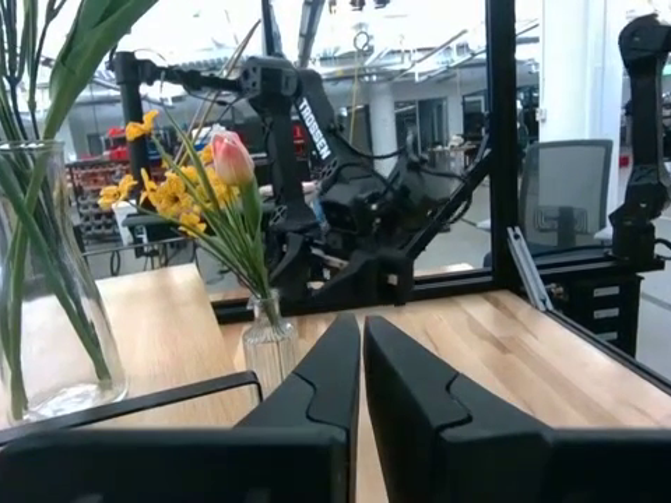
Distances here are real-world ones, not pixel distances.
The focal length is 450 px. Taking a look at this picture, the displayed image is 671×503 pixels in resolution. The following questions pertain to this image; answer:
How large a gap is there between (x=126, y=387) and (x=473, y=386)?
0.795ft

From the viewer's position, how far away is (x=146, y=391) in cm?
24.7

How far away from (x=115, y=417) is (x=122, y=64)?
3.055ft

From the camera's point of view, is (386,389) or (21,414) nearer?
(386,389)

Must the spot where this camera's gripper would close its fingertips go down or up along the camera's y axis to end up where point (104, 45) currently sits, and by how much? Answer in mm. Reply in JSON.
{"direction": "up", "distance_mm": 135}

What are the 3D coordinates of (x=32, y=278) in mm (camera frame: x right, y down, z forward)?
(-157, 14, 228)

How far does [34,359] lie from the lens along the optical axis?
236mm

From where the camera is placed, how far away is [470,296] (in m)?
0.79

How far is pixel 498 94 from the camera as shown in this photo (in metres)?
0.72

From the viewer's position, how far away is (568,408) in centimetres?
46.2

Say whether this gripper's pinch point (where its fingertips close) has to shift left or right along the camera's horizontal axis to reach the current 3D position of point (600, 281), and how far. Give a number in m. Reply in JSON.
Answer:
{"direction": "right", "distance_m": 0.467}

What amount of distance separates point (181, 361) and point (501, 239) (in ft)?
2.12

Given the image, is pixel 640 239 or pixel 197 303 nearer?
pixel 197 303

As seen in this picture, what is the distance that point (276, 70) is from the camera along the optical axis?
2.248ft

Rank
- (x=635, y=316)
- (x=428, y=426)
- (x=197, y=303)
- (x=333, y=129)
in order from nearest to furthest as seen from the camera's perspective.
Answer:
(x=428, y=426) → (x=197, y=303) → (x=333, y=129) → (x=635, y=316)

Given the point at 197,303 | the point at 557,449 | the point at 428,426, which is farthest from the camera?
the point at 197,303

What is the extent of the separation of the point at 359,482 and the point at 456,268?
1.857ft

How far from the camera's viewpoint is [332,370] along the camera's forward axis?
0.07 metres

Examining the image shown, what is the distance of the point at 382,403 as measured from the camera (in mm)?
84

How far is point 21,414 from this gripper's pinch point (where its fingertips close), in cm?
22.6

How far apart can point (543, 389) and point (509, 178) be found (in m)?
0.38

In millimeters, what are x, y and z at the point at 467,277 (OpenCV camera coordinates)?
(243, 48, 844)

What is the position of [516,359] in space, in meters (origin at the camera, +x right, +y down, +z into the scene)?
(0.225, 0.135, 0.569)

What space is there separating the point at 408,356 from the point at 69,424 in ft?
0.52

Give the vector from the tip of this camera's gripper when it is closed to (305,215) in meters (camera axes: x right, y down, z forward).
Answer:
(-0.054, -0.076, 0.605)

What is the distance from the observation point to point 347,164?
2.037ft

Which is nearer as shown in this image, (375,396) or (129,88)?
(375,396)
